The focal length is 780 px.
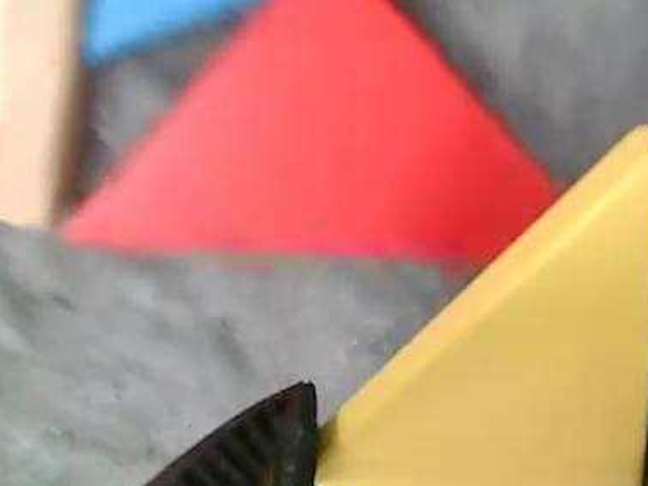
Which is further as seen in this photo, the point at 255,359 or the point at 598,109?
the point at 255,359

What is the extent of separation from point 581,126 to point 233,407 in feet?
0.30

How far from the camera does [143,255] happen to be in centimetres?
15.2

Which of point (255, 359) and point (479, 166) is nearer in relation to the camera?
point (479, 166)

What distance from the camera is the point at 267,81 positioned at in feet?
0.42

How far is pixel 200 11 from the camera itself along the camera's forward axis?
0.12 m

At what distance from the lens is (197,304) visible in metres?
0.16

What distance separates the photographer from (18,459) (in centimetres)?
18.0

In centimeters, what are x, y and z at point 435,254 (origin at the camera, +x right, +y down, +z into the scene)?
(2.0, 0.2, 14.1)

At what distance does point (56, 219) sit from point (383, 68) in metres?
0.07

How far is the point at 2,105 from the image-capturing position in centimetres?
13.2

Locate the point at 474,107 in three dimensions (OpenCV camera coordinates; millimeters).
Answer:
(25, -22, 128)

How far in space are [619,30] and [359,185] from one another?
0.05 metres

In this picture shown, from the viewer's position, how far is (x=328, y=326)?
0.15m

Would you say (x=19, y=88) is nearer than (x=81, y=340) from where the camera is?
Yes

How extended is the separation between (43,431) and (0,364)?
19 mm

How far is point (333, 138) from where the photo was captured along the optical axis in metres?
0.13

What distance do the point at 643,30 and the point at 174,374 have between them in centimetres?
11.0

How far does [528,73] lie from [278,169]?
45mm

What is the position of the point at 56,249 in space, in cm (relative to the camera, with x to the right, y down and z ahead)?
(-5.1, 0.1, 15.4)

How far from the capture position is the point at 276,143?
5.25 inches
